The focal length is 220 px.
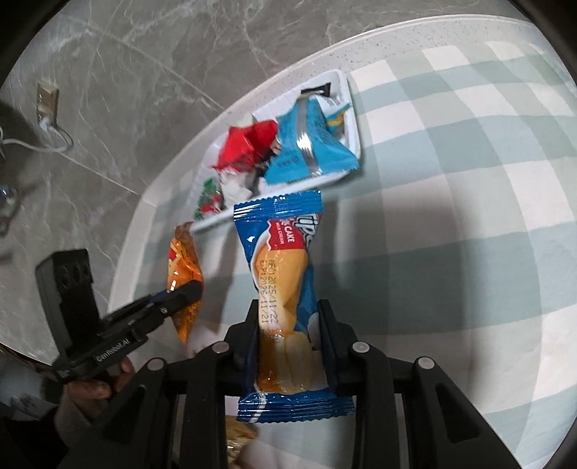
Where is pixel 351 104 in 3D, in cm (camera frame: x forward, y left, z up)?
(17.4, -6.1, 13.9)

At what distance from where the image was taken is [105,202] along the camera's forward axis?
49.2cm

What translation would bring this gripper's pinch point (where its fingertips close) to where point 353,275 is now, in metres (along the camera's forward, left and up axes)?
(0.022, -0.046, 0.017)

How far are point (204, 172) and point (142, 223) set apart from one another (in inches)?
15.59

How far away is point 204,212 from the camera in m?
0.301

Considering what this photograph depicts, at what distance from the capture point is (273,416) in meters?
0.084

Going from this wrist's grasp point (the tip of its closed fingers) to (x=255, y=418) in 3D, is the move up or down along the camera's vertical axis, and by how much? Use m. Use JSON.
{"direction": "down", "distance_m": 0.048}

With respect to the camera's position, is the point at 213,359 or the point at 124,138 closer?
the point at 213,359

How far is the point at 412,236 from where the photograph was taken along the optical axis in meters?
0.132

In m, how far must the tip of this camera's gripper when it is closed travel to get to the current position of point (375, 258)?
0.068

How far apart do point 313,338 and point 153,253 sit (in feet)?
1.616

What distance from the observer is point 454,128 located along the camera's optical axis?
0.125 m

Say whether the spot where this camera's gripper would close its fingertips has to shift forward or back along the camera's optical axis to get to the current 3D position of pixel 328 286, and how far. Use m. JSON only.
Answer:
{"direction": "forward", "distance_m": 0.031}

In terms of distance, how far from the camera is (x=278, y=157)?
168 mm

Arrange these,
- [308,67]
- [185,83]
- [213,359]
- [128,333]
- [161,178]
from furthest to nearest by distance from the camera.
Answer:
[161,178] → [185,83] → [308,67] → [128,333] → [213,359]

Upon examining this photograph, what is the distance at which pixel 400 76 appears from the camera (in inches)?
6.95

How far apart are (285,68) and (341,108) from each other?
0.164m

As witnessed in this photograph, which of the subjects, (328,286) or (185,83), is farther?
(185,83)

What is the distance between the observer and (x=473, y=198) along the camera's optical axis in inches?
4.23

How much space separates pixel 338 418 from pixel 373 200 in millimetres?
164

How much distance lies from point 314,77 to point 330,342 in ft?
1.036

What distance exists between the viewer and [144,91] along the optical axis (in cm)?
25.6

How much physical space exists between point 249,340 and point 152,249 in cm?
50.6

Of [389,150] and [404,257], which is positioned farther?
[389,150]

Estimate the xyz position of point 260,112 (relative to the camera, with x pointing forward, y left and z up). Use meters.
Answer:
(0.296, 0.042, 0.212)

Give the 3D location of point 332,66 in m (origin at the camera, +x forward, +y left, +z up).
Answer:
(0.218, -0.061, 0.246)

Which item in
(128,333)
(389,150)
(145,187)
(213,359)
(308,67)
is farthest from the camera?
(145,187)
